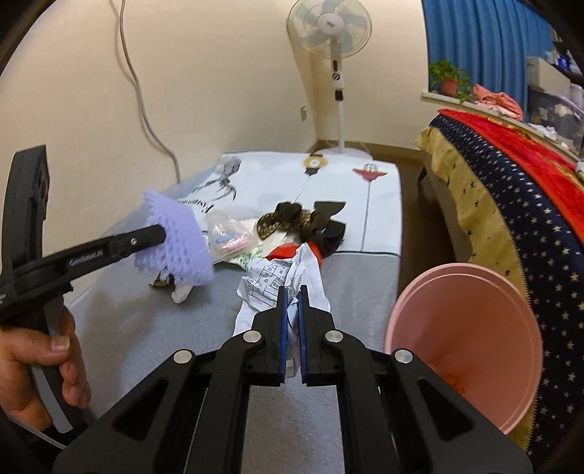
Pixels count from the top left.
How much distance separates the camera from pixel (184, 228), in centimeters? 21.5cm.
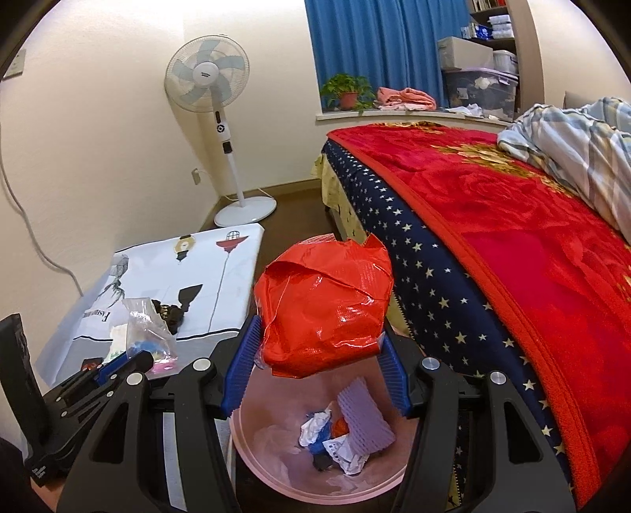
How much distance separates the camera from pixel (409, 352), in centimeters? 8.3cm.
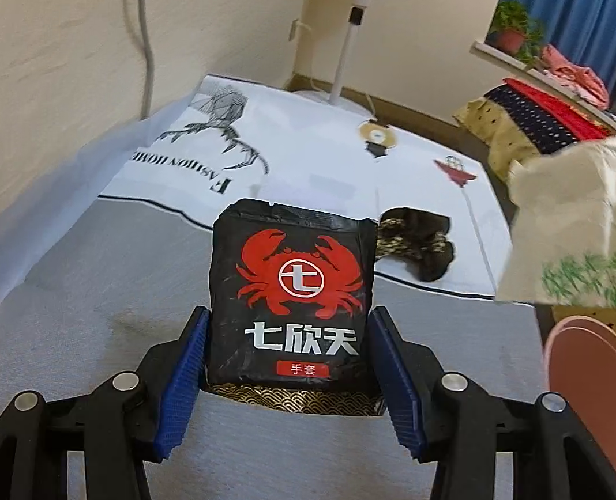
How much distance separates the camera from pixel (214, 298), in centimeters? 11.6cm.
